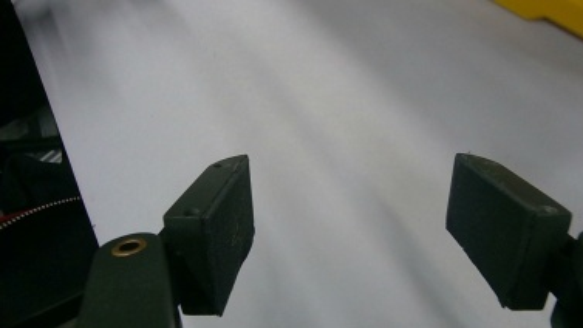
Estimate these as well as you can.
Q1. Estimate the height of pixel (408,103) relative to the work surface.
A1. Approximately 0.000 metres.

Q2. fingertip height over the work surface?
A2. Approximately 0.052 metres.

